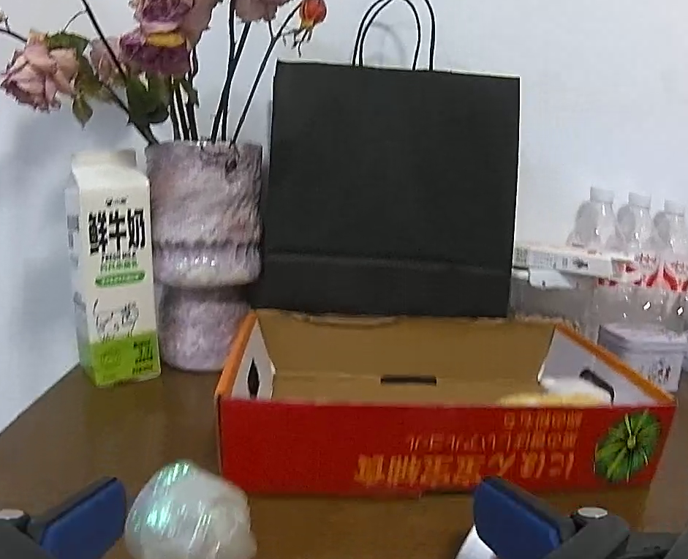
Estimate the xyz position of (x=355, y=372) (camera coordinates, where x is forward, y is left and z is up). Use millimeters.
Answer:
(553, -12, -95)

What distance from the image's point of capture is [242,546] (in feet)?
0.78

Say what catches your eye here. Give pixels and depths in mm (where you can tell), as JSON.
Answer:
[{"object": "red-orange cardboard box", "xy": [443, 445], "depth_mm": 330}, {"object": "black paper bag", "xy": [388, 189], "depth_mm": 541}, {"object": "white jar", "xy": [472, 558]}, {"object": "milk carton", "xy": [114, 269], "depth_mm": 493}]

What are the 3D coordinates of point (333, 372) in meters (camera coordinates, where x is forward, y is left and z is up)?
(0.551, 0.010, -0.094)

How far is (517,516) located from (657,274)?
0.64m

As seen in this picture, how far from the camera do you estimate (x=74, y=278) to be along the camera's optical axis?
19.79 inches

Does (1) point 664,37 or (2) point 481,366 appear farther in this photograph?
(1) point 664,37

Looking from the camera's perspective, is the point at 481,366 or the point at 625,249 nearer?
the point at 481,366

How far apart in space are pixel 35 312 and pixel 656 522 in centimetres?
73.8

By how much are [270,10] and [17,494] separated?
1.471 ft

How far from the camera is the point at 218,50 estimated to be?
2.011 ft

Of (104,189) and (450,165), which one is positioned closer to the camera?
(104,189)

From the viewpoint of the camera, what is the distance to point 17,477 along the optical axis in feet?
1.05

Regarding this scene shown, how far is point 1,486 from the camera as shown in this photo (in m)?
0.30

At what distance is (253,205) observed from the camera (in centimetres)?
55.5

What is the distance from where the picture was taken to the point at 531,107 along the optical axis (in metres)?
0.64

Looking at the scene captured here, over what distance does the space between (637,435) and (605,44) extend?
53.4 cm

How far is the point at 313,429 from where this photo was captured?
12.64 inches
